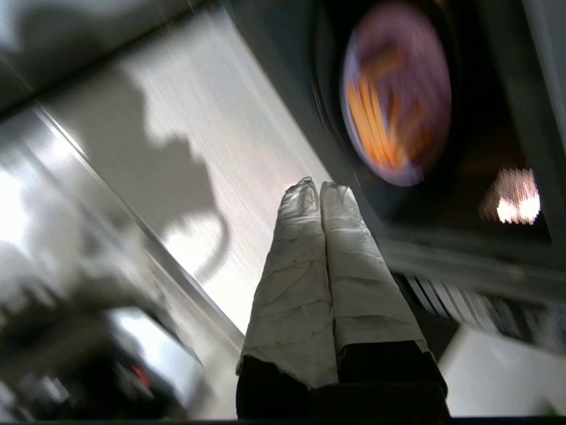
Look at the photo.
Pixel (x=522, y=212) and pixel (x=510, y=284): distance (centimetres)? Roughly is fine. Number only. 7
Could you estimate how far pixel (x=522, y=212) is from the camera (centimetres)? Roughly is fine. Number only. 40
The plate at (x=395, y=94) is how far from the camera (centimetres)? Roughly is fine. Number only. 47
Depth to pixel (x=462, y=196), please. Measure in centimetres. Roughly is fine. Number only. 46
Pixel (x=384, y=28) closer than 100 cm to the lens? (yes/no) yes
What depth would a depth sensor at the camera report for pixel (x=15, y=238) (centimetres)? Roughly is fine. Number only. 34
